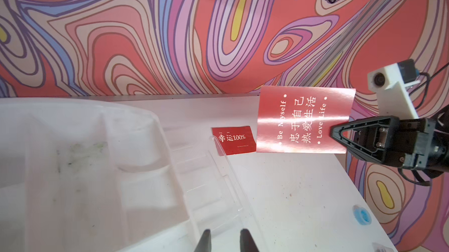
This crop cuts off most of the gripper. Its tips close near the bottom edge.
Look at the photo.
Query: Is the red postcard located at (299,112) inside 15 cm of the manipulator's finger tips?
Result: No
